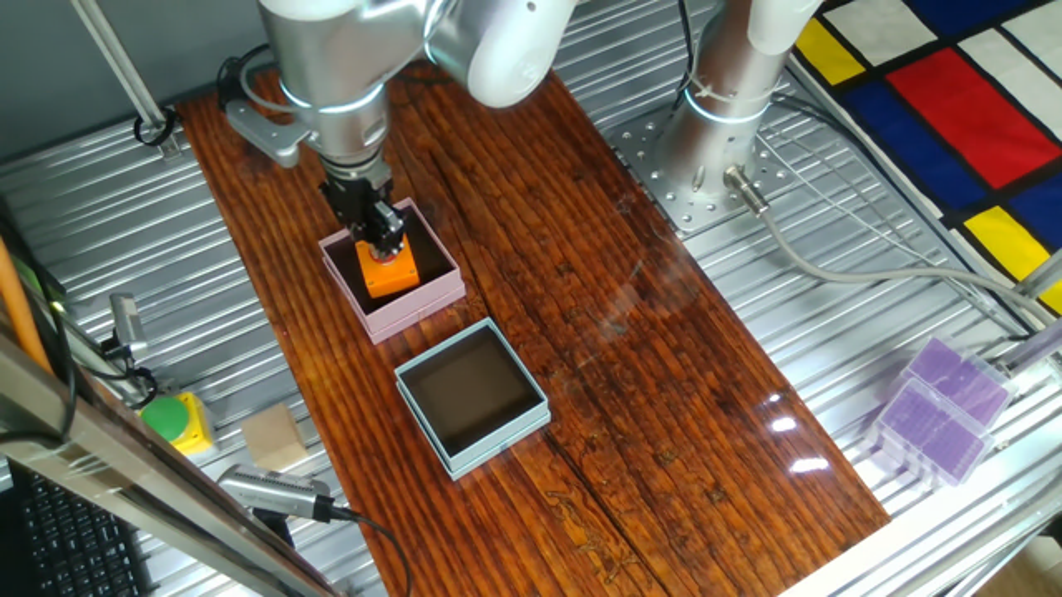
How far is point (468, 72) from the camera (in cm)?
67.4
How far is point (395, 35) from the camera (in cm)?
68.1
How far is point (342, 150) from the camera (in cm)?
77.5
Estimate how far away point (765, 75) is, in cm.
101.1
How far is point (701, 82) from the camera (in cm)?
105.3
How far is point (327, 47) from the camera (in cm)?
65.4
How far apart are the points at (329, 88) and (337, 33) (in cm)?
6.2
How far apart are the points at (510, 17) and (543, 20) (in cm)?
3.0
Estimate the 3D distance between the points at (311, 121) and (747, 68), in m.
0.569
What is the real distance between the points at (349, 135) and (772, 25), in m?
0.524
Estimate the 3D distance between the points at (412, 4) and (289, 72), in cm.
12.8
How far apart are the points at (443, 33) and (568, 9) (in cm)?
11.2
